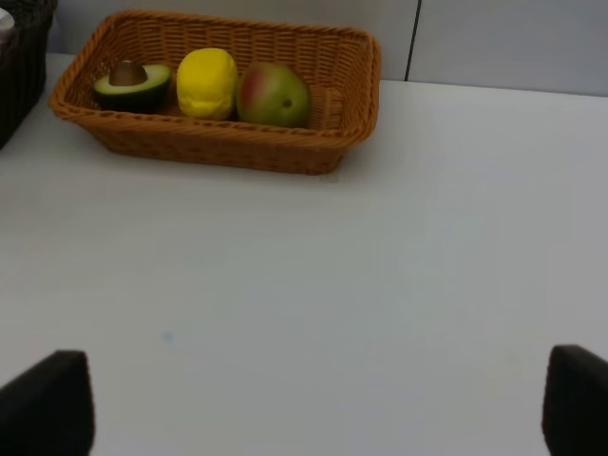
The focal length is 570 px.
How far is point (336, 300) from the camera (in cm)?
43.2
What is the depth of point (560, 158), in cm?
55.7
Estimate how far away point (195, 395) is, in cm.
37.5
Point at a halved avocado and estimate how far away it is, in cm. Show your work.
Pixel: (144, 97)
Edges: (94, 85), (167, 89)
Size in the image = sqrt((167 - 94)**2 + (89 - 85)**2) = 73 px
True size ~ 6.7 cm
Distance from the camera = focal length * true size / size in the image = 570 * 6.7 / 73 = 52.3 cm
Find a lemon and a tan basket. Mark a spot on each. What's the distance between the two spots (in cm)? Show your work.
Lemon: at (207, 75), depth ~ 51.4 cm
Tan basket: at (336, 59), depth ~ 60.3 cm
Offset in the image plane ~ 12.8 cm
Depth offset = 60.3 - 51.4 = 8.9 cm
Total distance = sqrt(offset in the image plane**2 + depth offset**2) = sqrt(12.8**2 + 8.9**2) = 15.6 cm
